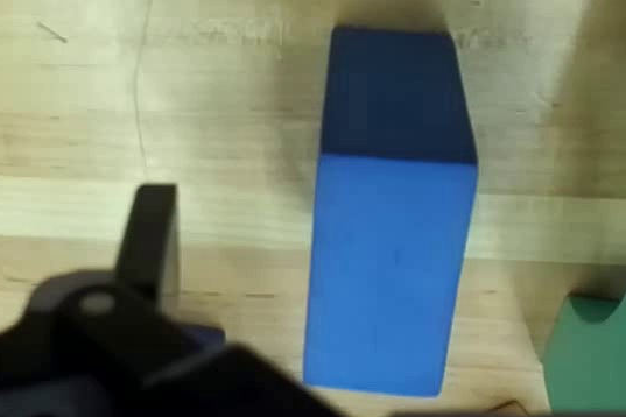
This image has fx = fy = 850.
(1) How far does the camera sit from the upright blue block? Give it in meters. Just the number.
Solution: 0.193
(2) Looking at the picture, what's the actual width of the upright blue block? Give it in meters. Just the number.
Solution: 0.034
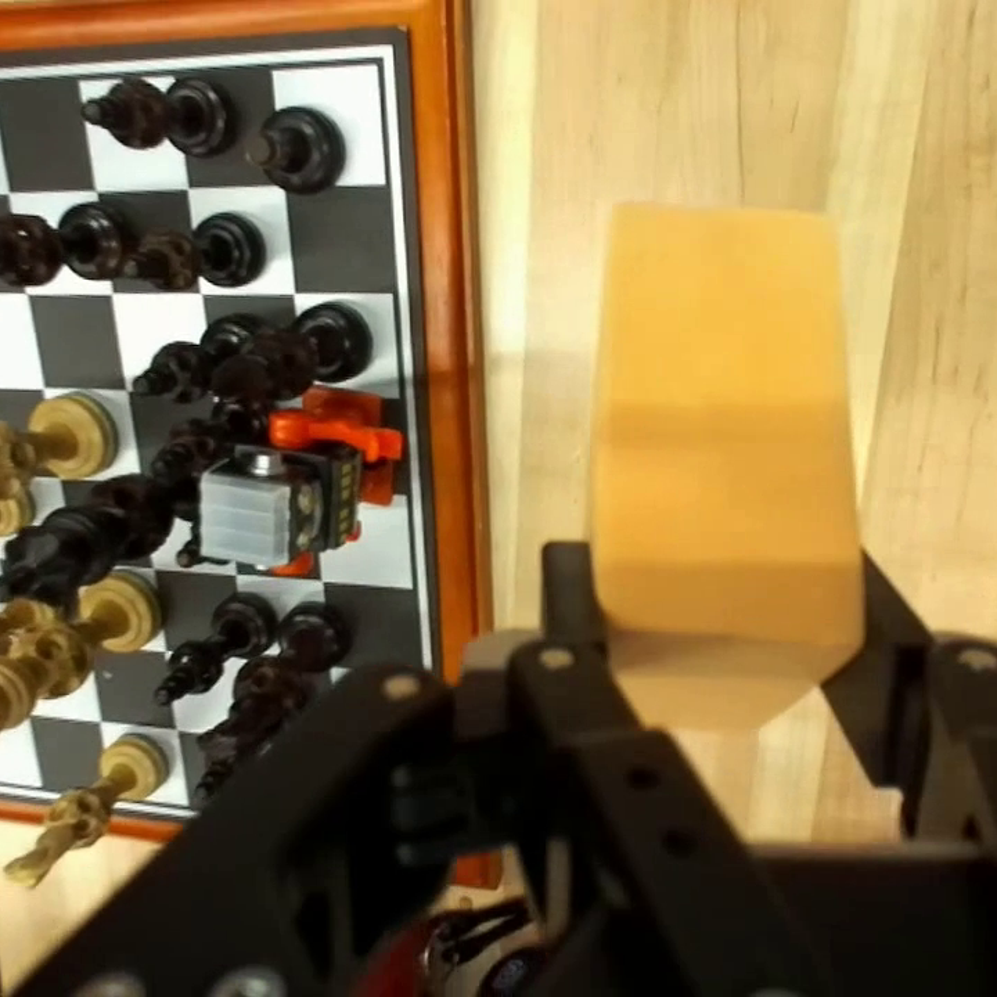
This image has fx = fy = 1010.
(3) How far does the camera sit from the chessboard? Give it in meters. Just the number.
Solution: 0.388
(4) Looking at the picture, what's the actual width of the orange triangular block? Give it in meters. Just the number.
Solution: 0.039
